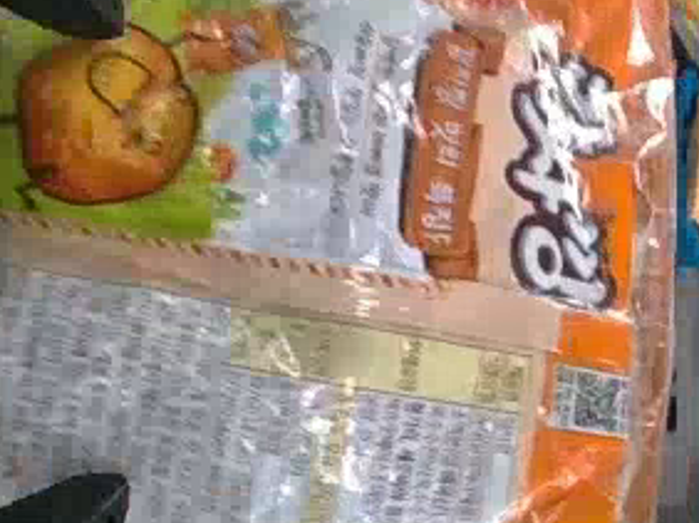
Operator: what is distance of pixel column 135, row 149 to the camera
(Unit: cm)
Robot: ~19.3 cm
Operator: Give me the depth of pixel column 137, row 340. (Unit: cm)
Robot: ~19.0 cm
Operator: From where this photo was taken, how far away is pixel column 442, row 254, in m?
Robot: ~0.197 m
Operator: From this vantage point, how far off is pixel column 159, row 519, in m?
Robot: ~0.196 m
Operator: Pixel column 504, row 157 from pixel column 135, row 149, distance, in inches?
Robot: ~2.9 in
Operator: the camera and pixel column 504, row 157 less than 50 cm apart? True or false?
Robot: true
